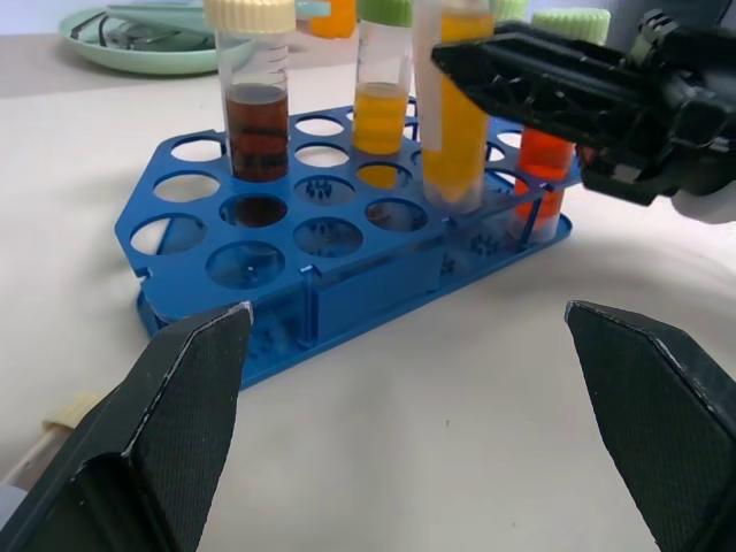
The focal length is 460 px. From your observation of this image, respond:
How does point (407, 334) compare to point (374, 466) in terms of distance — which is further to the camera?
point (407, 334)

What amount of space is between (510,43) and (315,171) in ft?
0.338

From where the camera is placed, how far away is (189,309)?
0.474ft

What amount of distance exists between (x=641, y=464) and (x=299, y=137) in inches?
8.68

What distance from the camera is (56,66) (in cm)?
41.8

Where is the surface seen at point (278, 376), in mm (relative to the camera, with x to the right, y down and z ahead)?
(-36, 39, 182)

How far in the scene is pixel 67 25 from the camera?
451mm

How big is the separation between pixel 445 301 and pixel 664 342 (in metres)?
0.153

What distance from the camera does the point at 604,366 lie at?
0.086 meters

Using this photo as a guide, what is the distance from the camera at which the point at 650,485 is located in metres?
0.072

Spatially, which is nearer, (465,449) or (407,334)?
(465,449)

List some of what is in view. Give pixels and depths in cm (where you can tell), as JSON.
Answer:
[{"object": "red-orange tube", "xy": [543, 155], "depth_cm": 23.6}, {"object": "rack", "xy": [380, 283], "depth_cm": 19.1}, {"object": "cream cap", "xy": [251, 14]}, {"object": "green cap", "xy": [385, 13]}]

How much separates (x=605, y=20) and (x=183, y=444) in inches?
9.16

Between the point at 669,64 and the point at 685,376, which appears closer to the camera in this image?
the point at 685,376

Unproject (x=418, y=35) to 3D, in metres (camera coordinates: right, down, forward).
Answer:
(0.019, -0.095, 0.175)

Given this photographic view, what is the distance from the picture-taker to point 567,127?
0.512 feet

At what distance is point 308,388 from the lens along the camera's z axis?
179mm

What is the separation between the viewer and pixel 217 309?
89mm
